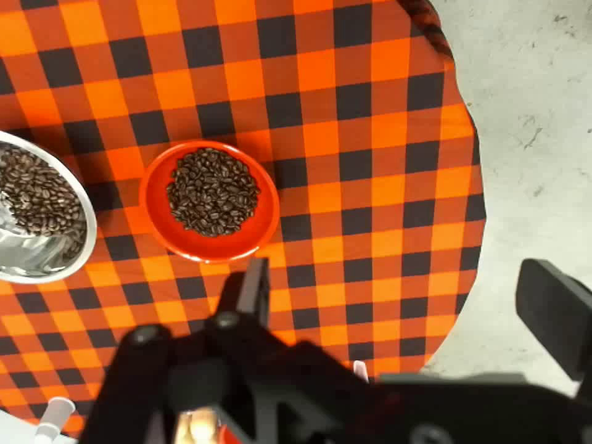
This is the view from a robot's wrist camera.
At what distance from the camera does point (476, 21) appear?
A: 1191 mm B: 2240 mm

A

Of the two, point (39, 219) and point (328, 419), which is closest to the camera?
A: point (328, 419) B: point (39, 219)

A

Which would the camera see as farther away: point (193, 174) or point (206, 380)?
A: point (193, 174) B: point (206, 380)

A

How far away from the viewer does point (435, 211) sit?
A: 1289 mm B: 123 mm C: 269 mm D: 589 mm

D

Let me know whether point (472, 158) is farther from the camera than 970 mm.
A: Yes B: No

B

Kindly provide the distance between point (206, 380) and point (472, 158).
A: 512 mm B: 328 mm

A

